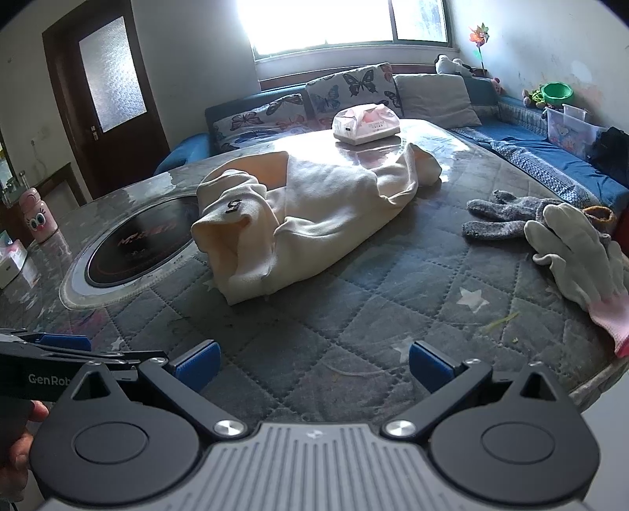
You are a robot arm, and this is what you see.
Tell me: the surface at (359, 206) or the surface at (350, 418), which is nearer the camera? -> surface at (350, 418)
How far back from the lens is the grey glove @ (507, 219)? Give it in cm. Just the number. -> 26
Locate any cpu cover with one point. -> no cpu cover visible
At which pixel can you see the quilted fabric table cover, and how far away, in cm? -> (354, 314), 21 centimetres
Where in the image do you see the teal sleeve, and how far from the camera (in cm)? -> teal sleeve not visible
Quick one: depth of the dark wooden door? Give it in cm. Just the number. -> 164
